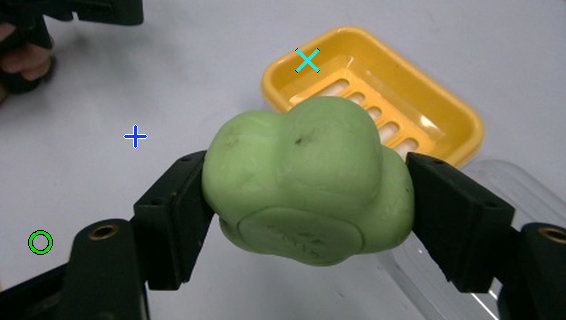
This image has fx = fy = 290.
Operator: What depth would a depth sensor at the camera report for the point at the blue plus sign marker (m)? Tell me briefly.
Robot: Maybe 0.222 metres.
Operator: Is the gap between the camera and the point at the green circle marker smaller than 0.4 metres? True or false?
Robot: true
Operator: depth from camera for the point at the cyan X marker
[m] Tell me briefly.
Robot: 0.216 metres, roughly.
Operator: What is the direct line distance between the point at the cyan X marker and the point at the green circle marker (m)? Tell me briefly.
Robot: About 0.219 metres, straight-line.
